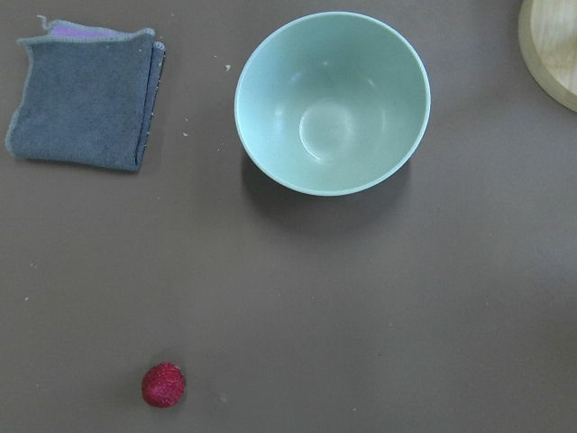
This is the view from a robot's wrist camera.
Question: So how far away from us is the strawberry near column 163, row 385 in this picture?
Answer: Its depth is about 11.8 inches.

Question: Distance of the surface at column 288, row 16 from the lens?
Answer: 14.4 inches, roughly.

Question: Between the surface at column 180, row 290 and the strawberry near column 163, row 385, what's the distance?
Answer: Around 2.9 inches.

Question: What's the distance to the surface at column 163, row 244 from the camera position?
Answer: Close to 13.7 inches.

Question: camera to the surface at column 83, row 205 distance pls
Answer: I'd estimate 14.3 inches.

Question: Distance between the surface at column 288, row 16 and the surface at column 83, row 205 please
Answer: Straight line: 9.6 inches.

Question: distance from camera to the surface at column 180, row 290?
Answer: Looks like 13.4 inches.

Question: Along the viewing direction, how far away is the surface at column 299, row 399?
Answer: Maybe 12.4 inches.

